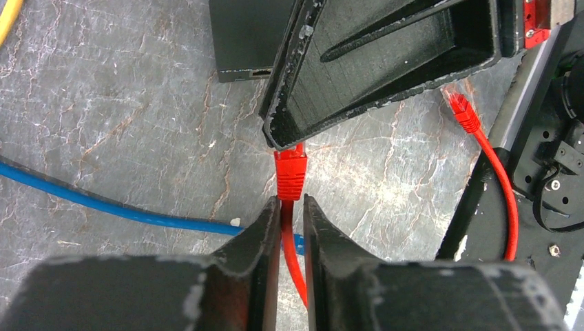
**If you stretched a string from the surface at (567,301) straight to the surface at (288,116), how long would it be?**
29.9cm

**The surface at (415,223) or the surface at (288,116): which one is farther away from the camera?**
the surface at (415,223)

**in the picture how much farther away the surface at (445,145) is than the surface at (78,21)**
4.8cm

